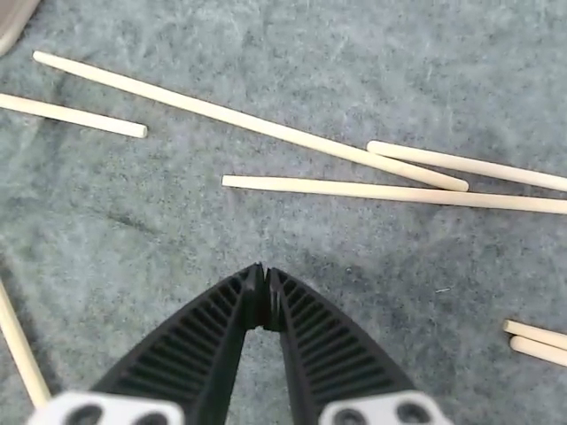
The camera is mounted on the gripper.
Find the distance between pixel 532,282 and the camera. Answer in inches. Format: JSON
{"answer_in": 6.2}
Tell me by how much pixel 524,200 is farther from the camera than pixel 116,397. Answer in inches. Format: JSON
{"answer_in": 3.5}
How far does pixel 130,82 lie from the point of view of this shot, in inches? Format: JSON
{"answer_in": 7.1}
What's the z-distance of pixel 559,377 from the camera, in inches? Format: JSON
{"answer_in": 5.8}
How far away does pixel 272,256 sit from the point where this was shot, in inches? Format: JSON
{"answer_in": 6.3}
